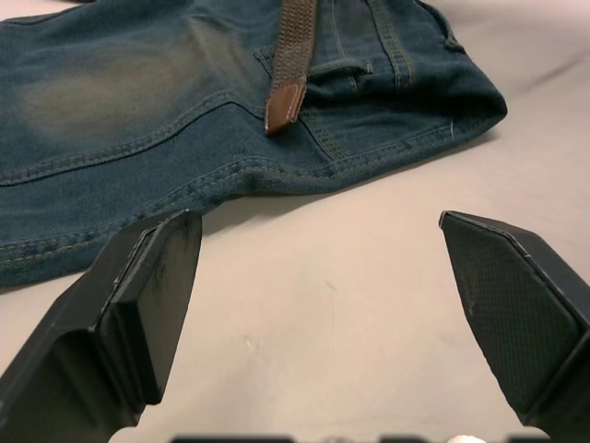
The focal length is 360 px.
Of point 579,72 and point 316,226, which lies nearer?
point 316,226

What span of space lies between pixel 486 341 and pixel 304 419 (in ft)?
0.276

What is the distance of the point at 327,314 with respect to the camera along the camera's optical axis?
164 millimetres

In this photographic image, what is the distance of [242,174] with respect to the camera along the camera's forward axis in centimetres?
19.4

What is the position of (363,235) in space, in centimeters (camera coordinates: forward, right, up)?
(19.2, 3.7, -0.8)

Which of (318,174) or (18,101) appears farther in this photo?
(18,101)

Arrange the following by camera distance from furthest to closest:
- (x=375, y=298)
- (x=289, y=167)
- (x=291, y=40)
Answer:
(x=291, y=40) > (x=289, y=167) > (x=375, y=298)

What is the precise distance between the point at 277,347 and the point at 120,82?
0.248 m

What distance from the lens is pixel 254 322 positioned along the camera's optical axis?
163mm

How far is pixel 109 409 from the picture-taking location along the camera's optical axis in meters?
0.063

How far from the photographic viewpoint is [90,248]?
0.614 feet

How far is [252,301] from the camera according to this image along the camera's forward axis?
0.170m

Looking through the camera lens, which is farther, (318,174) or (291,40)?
(291,40)

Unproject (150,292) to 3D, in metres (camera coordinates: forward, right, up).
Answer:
(0.064, -0.025, -0.013)

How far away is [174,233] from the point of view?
0.256ft

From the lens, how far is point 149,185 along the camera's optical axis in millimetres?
214

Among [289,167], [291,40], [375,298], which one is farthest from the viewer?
[291,40]

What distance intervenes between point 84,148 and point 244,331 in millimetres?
170

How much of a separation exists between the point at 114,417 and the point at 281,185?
0.482 feet

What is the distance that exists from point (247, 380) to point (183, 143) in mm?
151

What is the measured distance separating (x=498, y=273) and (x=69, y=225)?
20.7cm

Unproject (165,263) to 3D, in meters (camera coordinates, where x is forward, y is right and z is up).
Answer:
(0.072, -0.025, -0.008)

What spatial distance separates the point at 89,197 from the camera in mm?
210
